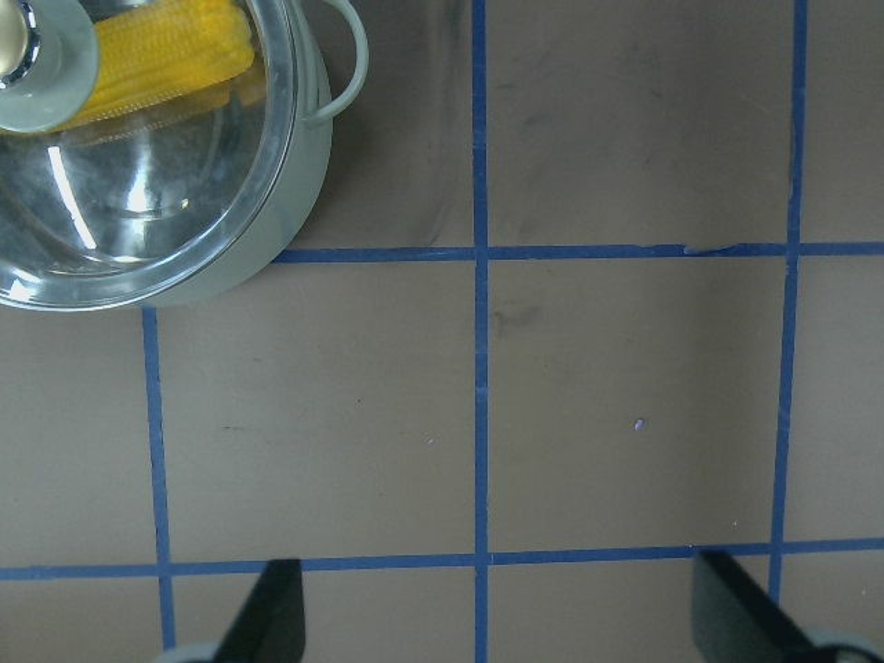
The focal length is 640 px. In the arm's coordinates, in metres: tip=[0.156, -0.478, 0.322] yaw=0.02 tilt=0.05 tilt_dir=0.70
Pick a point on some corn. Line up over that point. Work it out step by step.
Corn: pixel (167, 49)
Spot straight below the gripper: (446, 381)
Gap right in the image ≈ -0.157 m
Gap up in the image ≈ 0.208 m
Image right, in the arm's axes = (cos(yaw), sin(yaw)) = (cos(0.02), sin(0.02)) = (1.000, 0.020)
Image up, in the arm's axes = (-sin(yaw), cos(yaw)) = (-0.020, 1.000)
Move = gap right × image right + gap up × image up = -0.157 × (1.000, 0.020) + 0.208 × (-0.020, 1.000) = (-0.161, 0.205) m
New position = tip + move = (0.156, -0.478) + (-0.161, 0.205) = (-0.005, -0.273) m
Length of the move = √((-0.161)² + 0.205²) = 0.261 m
Already lined up (within 0.02 m)? 0.261 ≥ 0.02, so no
